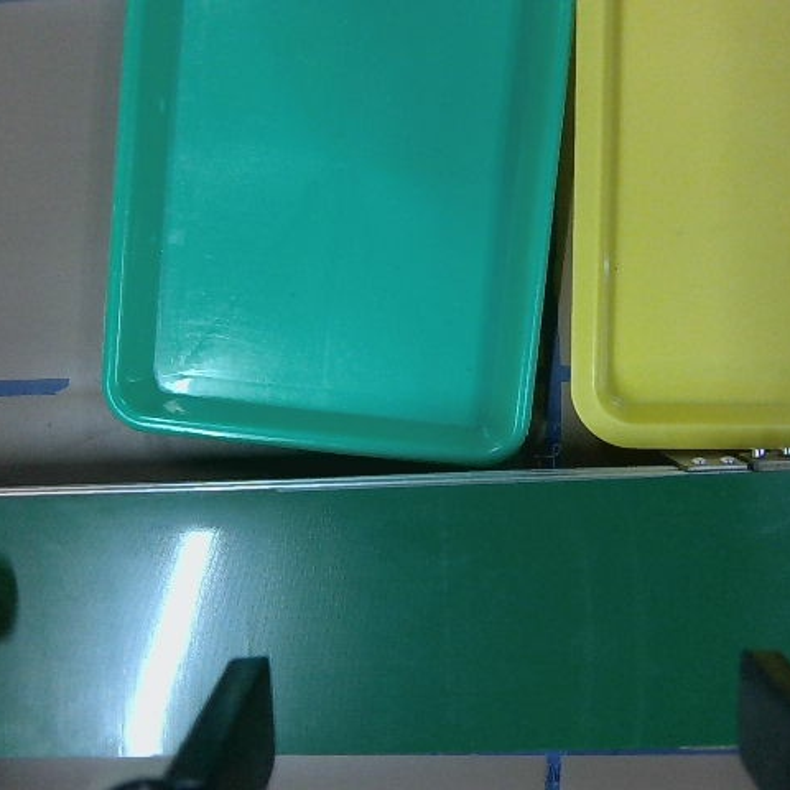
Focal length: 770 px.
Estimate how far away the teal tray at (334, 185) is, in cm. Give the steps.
True size: about 25.0 cm
Edge pixels: (115, 201), (548, 234)
Size in pixels = sqrt((548 - 115)^2 + (234 - 201)^2) = 434 px
Depth = focal length * true size / size in pixels = 770 * 25.0 / 434 = 44.4 cm
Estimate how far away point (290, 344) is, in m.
0.47
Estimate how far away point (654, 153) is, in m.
0.45
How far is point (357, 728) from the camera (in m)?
0.42
